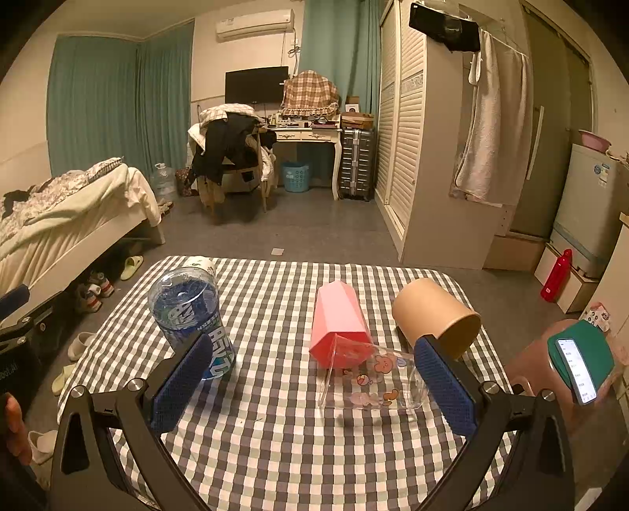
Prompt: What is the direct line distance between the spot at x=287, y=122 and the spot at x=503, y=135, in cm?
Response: 195.2 centimeters.

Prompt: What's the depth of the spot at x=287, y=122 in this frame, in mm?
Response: 2129 millimeters.

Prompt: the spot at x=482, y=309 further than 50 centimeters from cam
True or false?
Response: True.

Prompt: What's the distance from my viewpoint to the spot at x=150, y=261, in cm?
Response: 134.1 centimeters.

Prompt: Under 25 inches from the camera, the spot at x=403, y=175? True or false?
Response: False.

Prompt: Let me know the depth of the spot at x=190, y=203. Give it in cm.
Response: 228.6 centimeters.

